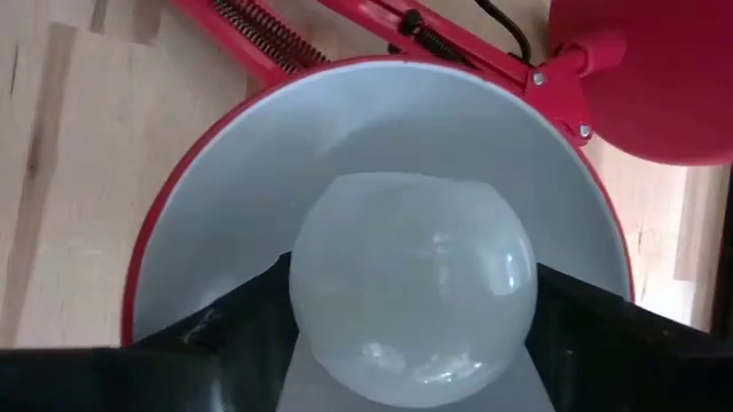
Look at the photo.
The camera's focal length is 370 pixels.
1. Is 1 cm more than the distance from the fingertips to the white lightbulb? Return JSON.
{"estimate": false}
